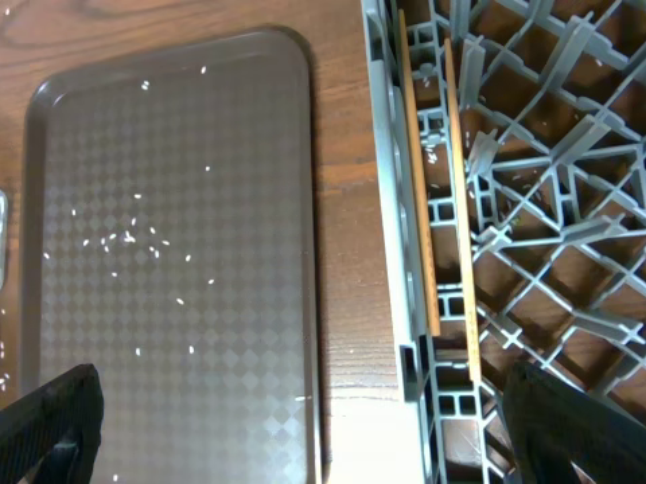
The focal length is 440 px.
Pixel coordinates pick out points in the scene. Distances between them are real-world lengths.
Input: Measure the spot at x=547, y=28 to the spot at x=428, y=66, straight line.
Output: About 0.083 m
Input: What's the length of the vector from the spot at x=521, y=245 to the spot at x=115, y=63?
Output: About 0.396 m
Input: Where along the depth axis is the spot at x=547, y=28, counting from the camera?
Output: About 0.309 m
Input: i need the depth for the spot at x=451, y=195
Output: About 0.322 m
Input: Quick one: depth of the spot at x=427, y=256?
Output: About 0.298 m
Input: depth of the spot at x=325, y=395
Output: About 0.342 m
